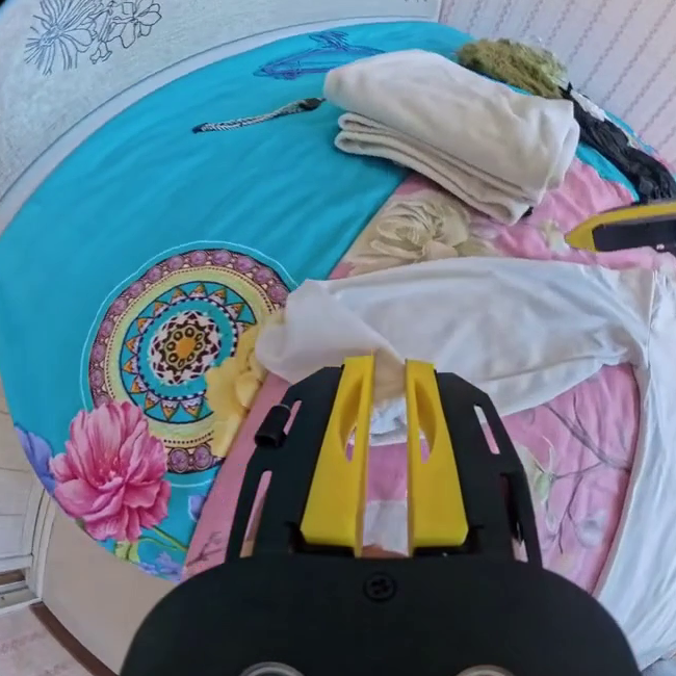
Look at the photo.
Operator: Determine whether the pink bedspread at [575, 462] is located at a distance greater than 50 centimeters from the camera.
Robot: No.
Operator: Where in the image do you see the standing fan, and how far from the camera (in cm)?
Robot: Not in the image.
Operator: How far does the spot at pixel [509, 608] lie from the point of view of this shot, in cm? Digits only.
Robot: 3.3
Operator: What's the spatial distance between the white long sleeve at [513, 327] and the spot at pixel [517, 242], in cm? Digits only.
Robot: 14.7
